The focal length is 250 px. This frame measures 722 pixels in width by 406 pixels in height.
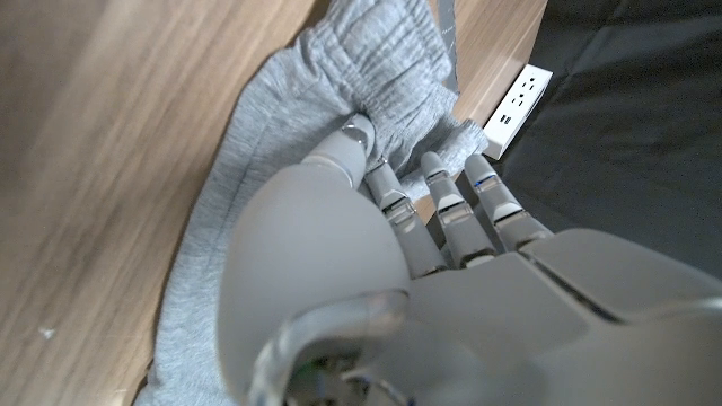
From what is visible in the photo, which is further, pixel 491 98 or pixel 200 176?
pixel 491 98

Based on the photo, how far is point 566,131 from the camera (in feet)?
1.488

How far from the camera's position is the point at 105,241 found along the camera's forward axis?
9.3cm

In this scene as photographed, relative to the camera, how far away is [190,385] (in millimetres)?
149

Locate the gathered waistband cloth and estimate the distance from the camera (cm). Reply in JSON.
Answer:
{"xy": [305, 102], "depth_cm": 10.8}

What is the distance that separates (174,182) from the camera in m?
0.100

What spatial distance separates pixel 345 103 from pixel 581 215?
486mm

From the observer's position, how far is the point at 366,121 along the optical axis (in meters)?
0.118

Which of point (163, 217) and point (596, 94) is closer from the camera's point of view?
point (163, 217)

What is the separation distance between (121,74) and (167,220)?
53 millimetres

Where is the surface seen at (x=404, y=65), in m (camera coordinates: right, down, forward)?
(0.019, -0.062, 0.113)

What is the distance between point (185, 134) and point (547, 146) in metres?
0.558

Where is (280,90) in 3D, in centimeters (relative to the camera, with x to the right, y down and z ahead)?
(-3.3, -4.6, 10.1)

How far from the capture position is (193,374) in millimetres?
147

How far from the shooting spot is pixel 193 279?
11.4 cm

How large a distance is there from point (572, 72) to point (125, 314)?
67.0 centimetres

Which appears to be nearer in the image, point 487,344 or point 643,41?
point 487,344

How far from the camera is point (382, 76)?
0.112m
